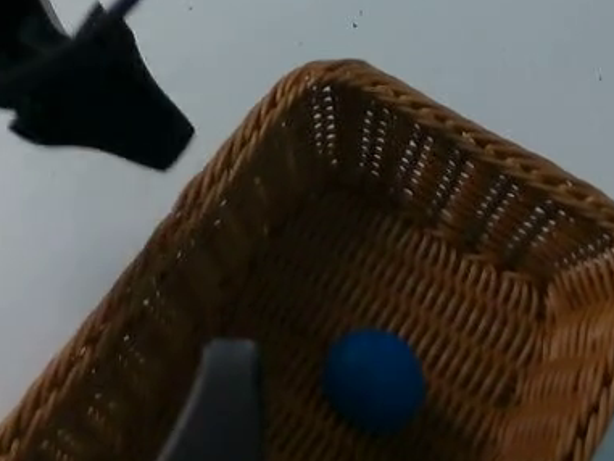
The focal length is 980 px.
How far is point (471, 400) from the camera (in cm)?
46.8
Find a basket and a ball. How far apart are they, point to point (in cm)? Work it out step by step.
Basket: pixel (590, 216), depth ≈ 45.3 cm
Ball: pixel (374, 377), depth ≈ 43.4 cm
Difference across the image ≈ 12.4 cm
Depth difference = 45.3 - 43.4 = 1.9 cm
Distance = √(difference across the image² + depth difference²) = √(12.4² + 1.9²) = 12.5 cm
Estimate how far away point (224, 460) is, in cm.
8.8
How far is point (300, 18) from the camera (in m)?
0.60
